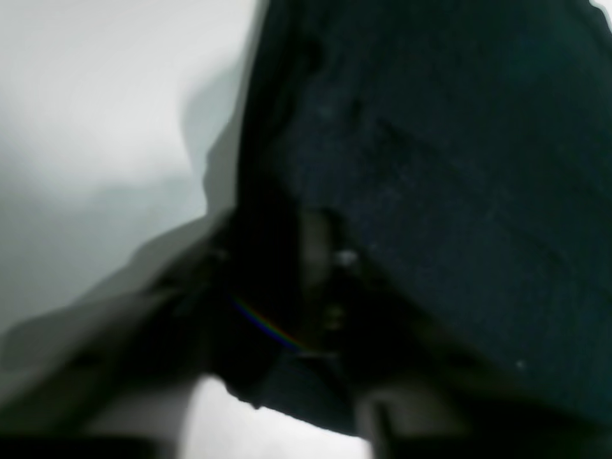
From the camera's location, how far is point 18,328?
85mm

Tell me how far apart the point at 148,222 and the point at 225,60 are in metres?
0.060

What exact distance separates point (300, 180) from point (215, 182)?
0.094 ft

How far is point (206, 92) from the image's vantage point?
111 millimetres

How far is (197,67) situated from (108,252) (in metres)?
0.065

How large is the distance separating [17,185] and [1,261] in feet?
0.067

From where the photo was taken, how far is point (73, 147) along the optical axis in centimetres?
9.3

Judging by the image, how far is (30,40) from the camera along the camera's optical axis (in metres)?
0.089

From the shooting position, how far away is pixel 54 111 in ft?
0.300

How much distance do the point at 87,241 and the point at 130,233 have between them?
0.012 m

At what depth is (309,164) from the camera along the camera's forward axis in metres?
0.121

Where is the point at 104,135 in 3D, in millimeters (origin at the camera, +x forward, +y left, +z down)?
(97, 59, -28)

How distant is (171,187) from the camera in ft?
0.344

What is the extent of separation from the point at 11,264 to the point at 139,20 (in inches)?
3.17

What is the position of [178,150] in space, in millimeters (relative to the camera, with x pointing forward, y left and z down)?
(107, 40, -25)

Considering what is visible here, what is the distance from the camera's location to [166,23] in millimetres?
106

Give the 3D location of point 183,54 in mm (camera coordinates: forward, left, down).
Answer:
(109, 39, -56)

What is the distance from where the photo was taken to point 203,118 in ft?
0.362
